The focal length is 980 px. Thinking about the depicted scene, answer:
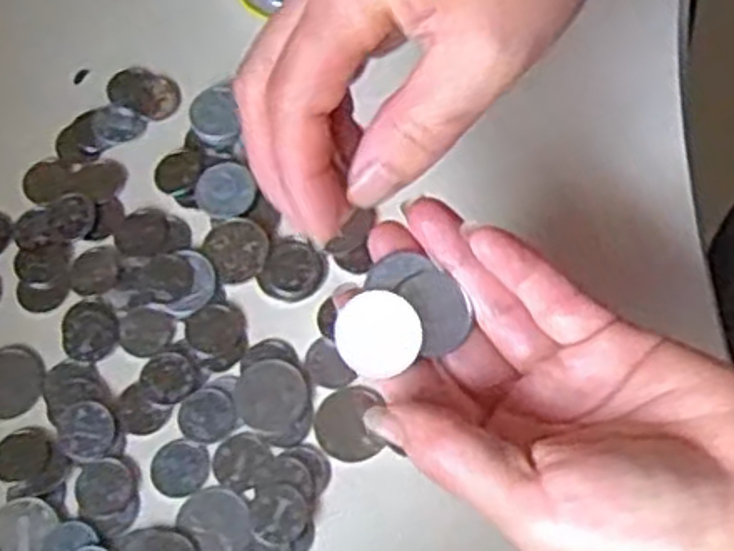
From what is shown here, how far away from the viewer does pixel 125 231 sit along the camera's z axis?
0.351 metres

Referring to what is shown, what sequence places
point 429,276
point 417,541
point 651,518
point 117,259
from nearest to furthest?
point 651,518, point 429,276, point 417,541, point 117,259

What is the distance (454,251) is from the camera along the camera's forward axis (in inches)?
11.13

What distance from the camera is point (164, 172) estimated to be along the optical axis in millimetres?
358

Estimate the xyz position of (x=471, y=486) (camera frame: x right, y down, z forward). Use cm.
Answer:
(2.6, 5.2, 24.2)

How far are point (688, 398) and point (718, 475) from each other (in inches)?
1.04

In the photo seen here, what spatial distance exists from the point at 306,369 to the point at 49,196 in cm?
11.8

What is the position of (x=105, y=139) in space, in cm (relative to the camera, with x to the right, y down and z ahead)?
(-9.8, -5.1, 36.3)

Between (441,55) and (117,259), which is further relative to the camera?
(117,259)

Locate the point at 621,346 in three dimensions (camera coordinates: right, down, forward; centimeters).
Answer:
(6.9, 1.9, 26.8)

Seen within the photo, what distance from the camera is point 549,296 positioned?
0.273 metres

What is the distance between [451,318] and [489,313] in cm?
1.1

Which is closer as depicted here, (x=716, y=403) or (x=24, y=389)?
(x=716, y=403)

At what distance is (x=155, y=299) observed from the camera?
0.338 meters

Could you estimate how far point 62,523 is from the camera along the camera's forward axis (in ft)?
1.017

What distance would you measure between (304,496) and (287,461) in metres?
0.013

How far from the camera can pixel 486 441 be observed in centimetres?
24.7

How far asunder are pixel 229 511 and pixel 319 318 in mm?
71

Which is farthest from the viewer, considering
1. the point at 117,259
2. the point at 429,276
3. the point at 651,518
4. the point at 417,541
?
the point at 117,259

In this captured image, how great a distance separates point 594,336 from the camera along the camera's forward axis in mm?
272

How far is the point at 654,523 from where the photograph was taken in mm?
222

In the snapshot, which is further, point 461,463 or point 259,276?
point 259,276
